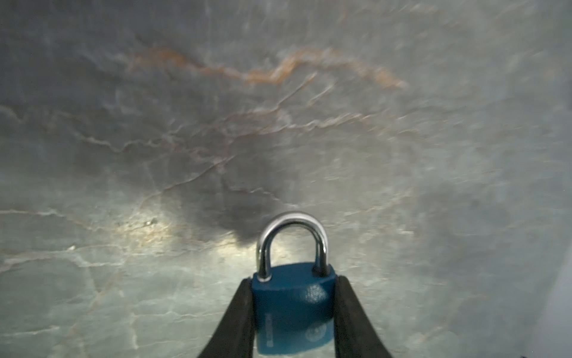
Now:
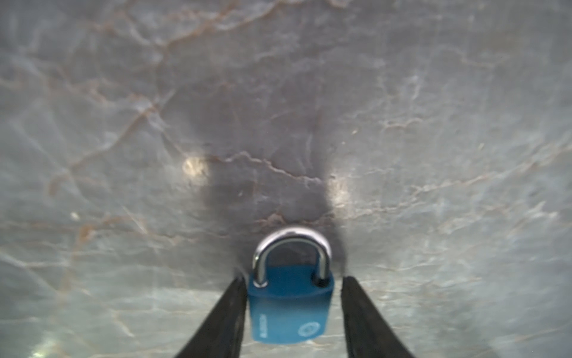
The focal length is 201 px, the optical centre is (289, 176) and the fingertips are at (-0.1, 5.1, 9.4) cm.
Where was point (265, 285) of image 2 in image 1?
[269, 279]
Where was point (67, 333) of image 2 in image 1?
[76, 347]
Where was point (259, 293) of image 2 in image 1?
[263, 287]
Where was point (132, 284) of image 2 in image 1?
[161, 285]
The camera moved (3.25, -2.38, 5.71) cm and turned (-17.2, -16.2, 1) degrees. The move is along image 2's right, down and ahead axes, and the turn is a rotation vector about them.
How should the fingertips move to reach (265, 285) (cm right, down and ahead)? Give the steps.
In image 1: (269, 279)
Lens distortion: small
With the camera's turn undone = (269, 279) rotated by (17.2, 16.2, -1) degrees = (327, 212)
Shift in y = 212 - 285 = -73 px
Pixels from centre = 212 - 176 = 36 px
Depth = (focal length * move down - pixels from centre * move ahead) / shift = (201 * (-2.38) - 36 * 5.71) / (-73) = (-478.38 - 205.56) / (-73) = -683.94 / (-73) = 9.4 cm
Right of the camera: about -1.1 cm
Down from the camera: about 4.8 cm
From the fingertips = (right, down, depth) - fingertips = (-1.1, 4.8, 9.4) - (-0.1, 5.1, 9.4) = (-1.0, -0.3, 0.0) cm
Between the fingers? yes
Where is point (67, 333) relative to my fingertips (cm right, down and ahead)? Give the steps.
In image 1: (76, 347)
Lens distortion: small
With the camera's turn undone = (76, 347) rotated by (17.2, 16.2, -1) degrees = (193, 244)
Shift in x = 193 - 67 = 126 px
Pixels from centre = 193 - 289 = -96 px
Depth = (focal length * move right - pixels from centre * move ahead) / shift = (201 * 3.25 - (-96) * 5.71) / 126 = (653.25 - (-548.16)) / 126 = 1201.41 / 126 = 9.5 cm
Right of the camera: about -10.5 cm
Down from the camera: about 6.9 cm
From the fingertips = (right, down, depth) - fingertips = (-10.5, 6.9, 9.5) - (-0.1, 5.1, 9.4) = (-10.4, 1.8, 0.1) cm
Between the fingers? no
